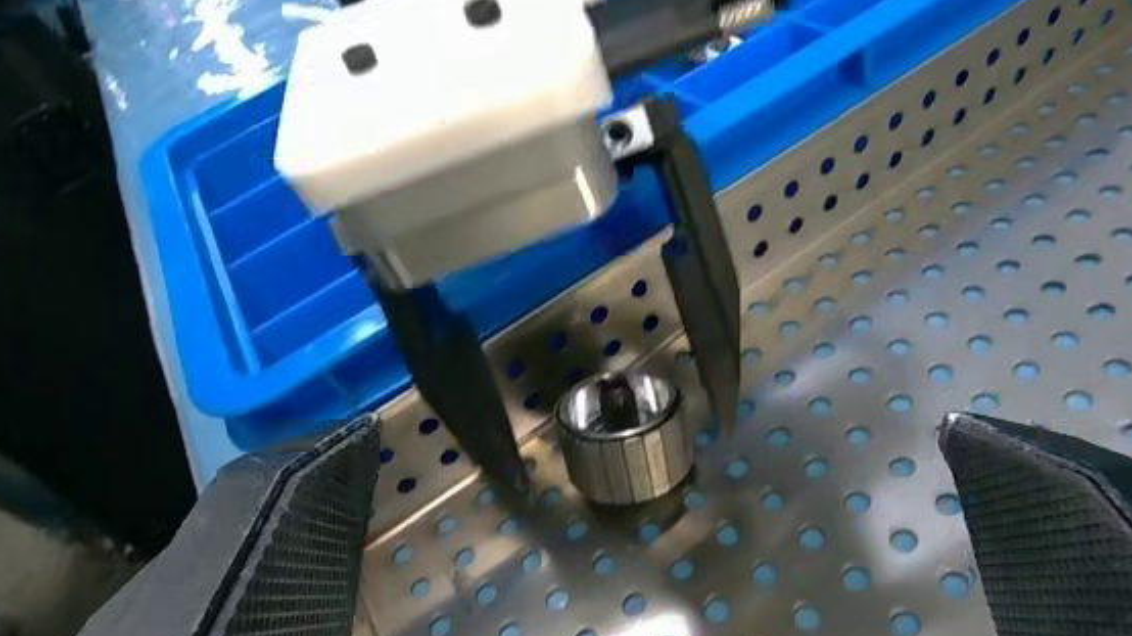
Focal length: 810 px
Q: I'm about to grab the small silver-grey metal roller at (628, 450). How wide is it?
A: A gripper closing on the small silver-grey metal roller at (628, 450) needs an opening of about 3.2 cm.
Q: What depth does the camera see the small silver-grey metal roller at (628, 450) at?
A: Seen from the camera, the small silver-grey metal roller at (628, 450) lies at a depth of 20.3 cm.
